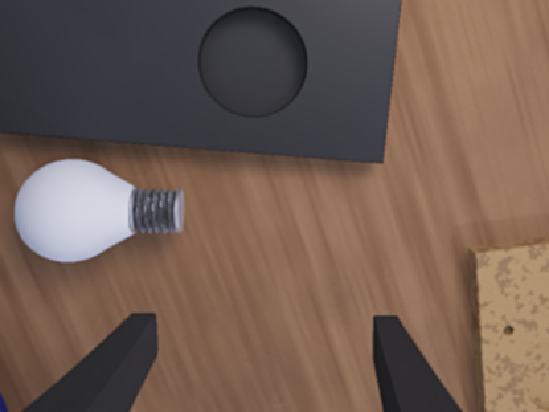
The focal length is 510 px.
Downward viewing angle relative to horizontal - 77°
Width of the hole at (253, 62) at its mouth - 4.1 cm
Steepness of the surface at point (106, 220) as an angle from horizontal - 30°
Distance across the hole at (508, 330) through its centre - 0.5 cm
